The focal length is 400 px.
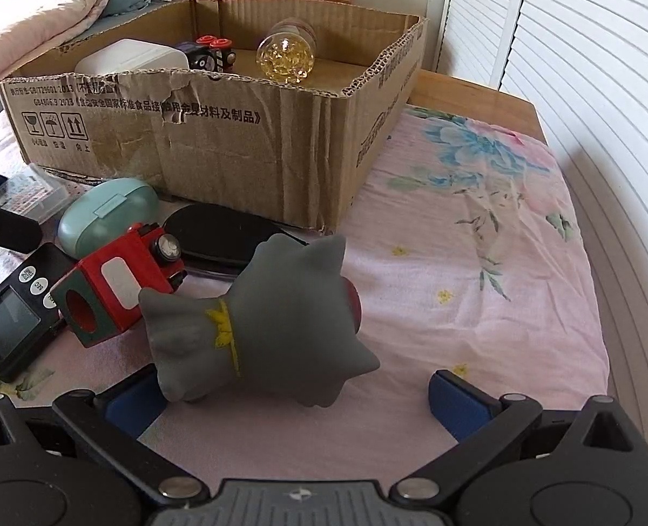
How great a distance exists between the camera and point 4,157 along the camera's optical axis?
0.254 m

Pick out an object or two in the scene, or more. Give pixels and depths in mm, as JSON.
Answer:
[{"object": "grey plush toy", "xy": [271, 329], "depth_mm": 121}, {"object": "black timer", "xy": [11, 318], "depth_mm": 147}]

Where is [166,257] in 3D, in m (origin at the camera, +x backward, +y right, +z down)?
(-0.139, -0.057, -0.002)

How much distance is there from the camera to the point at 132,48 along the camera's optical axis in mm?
247

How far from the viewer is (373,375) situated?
0.151m

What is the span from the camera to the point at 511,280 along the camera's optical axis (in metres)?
0.186

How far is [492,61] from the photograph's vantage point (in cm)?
76.2

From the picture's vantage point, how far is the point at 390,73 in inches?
7.91

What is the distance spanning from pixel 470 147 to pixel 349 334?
0.682ft

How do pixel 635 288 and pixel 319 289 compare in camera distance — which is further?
pixel 635 288

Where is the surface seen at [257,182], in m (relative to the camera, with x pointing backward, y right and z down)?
(-0.183, -0.030, -0.038)

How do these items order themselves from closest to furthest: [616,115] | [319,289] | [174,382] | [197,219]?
[174,382]
[319,289]
[197,219]
[616,115]

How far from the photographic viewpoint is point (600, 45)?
333 millimetres

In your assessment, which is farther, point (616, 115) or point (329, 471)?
point (616, 115)

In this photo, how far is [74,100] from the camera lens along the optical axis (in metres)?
0.180

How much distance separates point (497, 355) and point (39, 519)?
0.542 feet

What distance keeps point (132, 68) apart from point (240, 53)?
178 mm

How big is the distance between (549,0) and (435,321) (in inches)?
22.66
